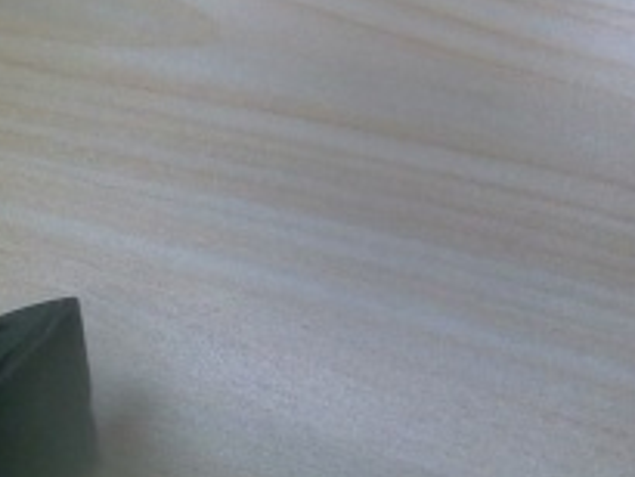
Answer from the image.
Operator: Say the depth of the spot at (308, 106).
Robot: Approximately 13cm.
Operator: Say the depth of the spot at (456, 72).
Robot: Approximately 13cm.
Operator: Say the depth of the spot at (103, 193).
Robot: Approximately 12cm.
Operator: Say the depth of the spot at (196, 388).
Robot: Approximately 10cm.
